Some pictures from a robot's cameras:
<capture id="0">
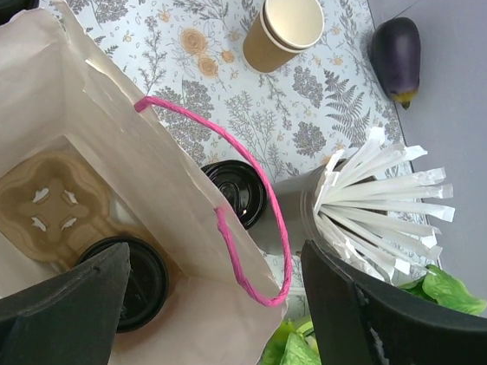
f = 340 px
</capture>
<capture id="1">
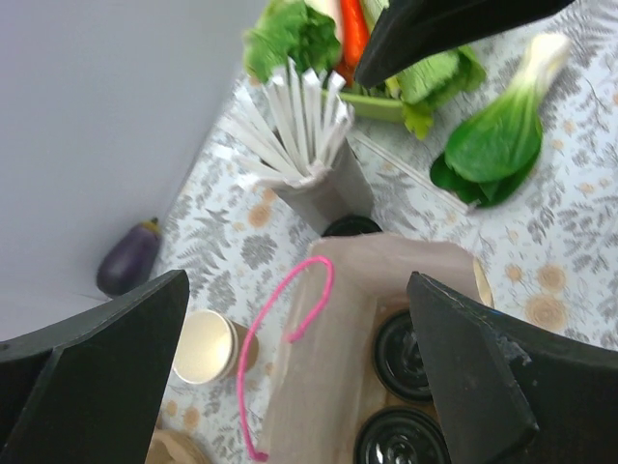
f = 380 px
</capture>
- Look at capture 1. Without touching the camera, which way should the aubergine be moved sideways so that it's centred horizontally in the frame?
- right
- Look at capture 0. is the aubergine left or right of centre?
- right
